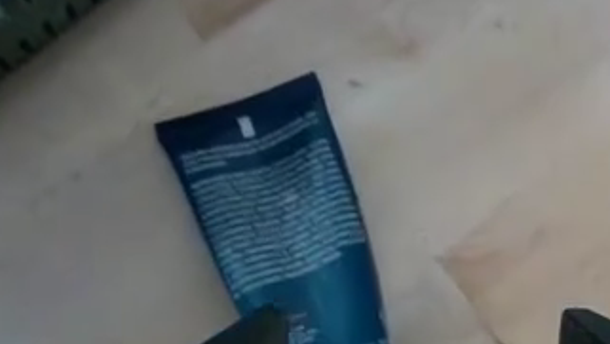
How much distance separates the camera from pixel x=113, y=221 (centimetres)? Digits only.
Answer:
16.6
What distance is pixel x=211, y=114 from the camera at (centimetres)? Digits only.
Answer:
17.0
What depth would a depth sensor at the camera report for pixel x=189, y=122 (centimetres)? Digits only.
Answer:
16.9
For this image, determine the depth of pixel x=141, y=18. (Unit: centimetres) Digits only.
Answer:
17.7
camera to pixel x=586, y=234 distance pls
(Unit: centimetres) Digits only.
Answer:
17.4
